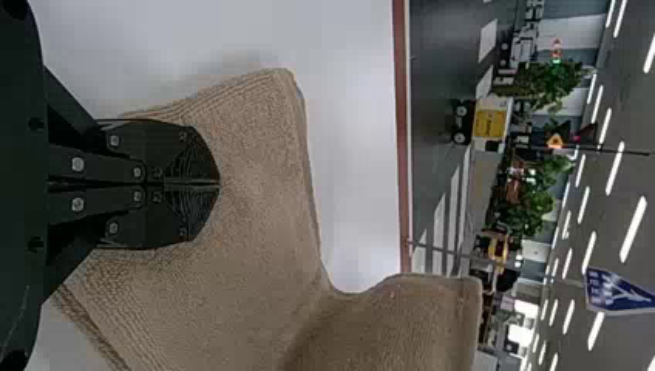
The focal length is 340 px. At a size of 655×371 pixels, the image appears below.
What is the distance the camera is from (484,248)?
7.78 meters

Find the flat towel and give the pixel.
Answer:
(255, 178)
